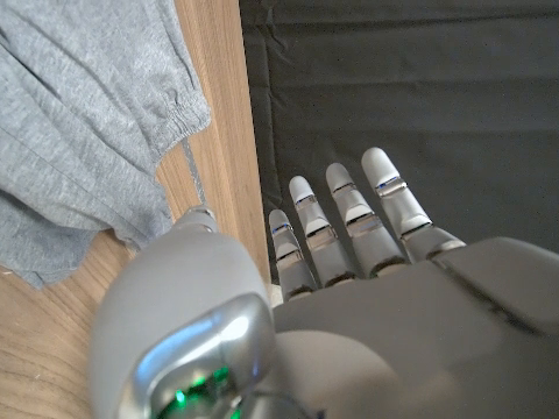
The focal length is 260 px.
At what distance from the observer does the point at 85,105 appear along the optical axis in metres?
0.165

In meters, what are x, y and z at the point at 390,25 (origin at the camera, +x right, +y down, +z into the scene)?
(0.186, -0.285, 0.458)

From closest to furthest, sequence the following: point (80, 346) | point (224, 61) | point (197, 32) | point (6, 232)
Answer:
point (6, 232) → point (80, 346) → point (197, 32) → point (224, 61)

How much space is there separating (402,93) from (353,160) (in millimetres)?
157

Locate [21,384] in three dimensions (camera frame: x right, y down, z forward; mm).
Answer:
(-208, 130, 193)

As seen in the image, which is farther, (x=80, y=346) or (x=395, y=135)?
(x=395, y=135)

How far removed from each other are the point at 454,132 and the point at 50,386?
2.277ft

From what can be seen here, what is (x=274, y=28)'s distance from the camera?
0.493 metres

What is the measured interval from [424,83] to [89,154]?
542mm

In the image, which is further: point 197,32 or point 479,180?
point 479,180

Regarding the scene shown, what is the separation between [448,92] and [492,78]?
2.43 inches

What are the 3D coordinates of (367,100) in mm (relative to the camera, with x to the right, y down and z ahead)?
(175, -199, 536)

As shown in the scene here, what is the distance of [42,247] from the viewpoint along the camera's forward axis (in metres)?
0.184

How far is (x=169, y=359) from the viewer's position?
1.78 inches

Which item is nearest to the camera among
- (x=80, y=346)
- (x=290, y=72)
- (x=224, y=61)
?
(x=80, y=346)

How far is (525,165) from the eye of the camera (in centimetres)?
53.3

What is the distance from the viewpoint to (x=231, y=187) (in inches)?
21.79

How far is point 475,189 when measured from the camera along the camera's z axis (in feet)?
1.913

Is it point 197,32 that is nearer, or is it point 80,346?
point 80,346

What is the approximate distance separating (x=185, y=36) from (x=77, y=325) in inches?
13.64

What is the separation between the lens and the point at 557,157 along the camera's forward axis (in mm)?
510

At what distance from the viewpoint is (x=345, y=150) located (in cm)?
61.1

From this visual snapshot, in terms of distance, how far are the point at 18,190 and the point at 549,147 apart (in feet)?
2.446
